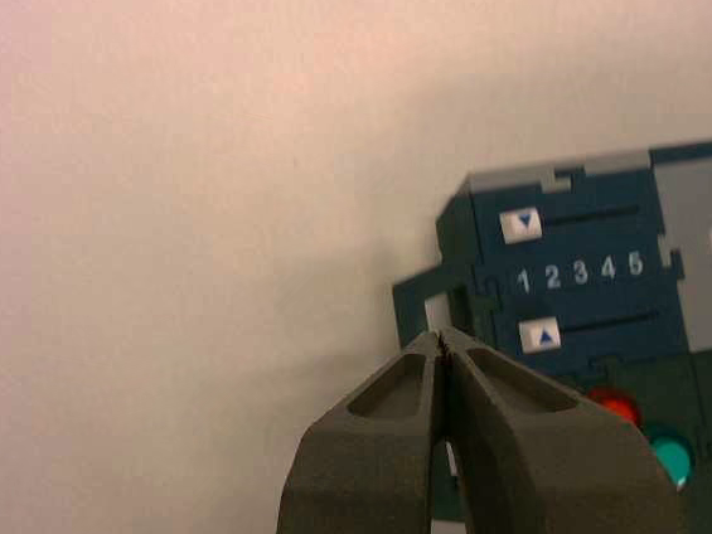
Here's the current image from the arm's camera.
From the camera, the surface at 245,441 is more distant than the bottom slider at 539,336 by 9.4 cm.
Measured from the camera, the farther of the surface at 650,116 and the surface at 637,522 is the surface at 650,116.
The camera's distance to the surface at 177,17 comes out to 38.2 cm.
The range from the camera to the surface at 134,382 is 36.1 cm.
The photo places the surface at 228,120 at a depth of 37.4 cm.
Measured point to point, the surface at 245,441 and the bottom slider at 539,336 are 20.0 cm apart.
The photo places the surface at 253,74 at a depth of 37.7 cm.
